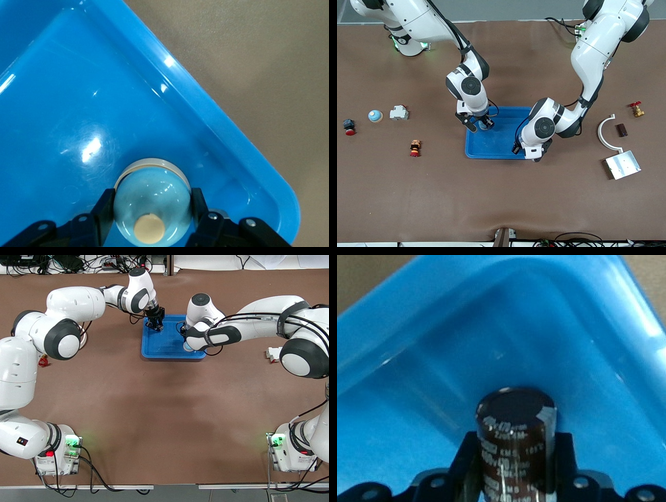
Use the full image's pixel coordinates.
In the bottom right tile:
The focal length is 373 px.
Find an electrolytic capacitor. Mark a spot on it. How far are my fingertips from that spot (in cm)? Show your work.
Where the fingertips would meet: pixel (518, 467), depth: about 16.4 cm
Electrolytic capacitor: pixel (516, 454), depth: about 12.8 cm
Forward = object depth - fingertip depth = 12.8 - 16.4 = -3.6 cm
Right of the fingertips: about 0.2 cm
Down from the fingertips: about -1.8 cm
Straight-line distance = sqrt(forward^2 + right^2 + down^2) = sqrt((-3.6)^2 + 0.2^2 + (-1.8)^2) = 4.0 cm
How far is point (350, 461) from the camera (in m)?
0.17
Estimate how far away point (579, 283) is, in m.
0.11
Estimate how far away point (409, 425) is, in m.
0.16
